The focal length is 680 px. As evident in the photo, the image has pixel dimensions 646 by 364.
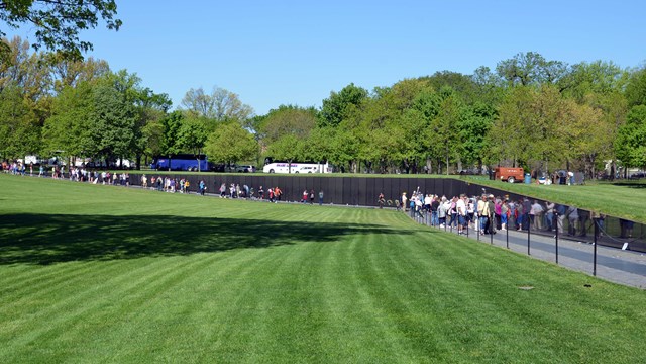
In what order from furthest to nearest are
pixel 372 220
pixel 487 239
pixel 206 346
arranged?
1. pixel 372 220
2. pixel 487 239
3. pixel 206 346

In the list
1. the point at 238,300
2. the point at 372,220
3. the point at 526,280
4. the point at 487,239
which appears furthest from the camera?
the point at 372,220

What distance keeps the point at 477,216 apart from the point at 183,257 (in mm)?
15621

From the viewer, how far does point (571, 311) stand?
445 inches

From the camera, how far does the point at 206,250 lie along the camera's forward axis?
757 inches

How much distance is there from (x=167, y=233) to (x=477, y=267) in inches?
459

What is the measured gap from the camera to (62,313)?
10.6 m

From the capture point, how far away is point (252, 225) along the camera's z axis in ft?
95.7

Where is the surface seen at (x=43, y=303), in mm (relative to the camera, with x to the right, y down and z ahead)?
(-4636, 2020, 11258)

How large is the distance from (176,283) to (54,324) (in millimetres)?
3519

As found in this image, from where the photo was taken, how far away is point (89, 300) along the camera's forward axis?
1154cm

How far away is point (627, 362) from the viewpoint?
27.6ft

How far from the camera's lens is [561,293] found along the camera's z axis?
13047 mm

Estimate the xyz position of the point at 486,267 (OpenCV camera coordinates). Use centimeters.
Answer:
(399, 209, 1658)

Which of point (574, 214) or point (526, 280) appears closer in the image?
point (526, 280)

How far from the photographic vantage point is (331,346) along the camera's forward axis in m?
8.88

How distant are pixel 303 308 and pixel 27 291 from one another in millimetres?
5144

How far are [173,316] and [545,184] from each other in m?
64.3

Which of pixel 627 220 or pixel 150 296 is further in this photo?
pixel 627 220

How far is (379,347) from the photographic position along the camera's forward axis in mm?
8836

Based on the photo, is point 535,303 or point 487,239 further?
point 487,239

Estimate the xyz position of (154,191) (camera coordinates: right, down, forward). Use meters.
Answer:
(-16.86, 0.96, 68.00)

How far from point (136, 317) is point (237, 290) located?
252 cm
